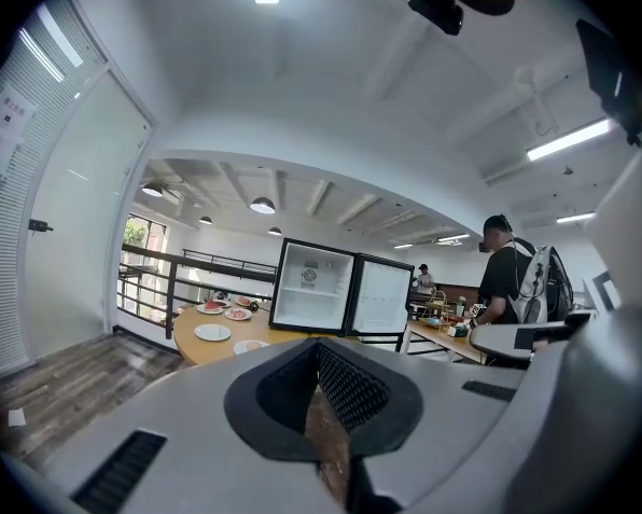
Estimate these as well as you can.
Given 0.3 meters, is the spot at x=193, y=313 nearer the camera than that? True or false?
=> False.
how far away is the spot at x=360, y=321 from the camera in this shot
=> About 788 millimeters.
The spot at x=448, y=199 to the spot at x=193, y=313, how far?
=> About 3031 millimeters.
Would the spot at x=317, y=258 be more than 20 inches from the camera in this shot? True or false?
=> True.
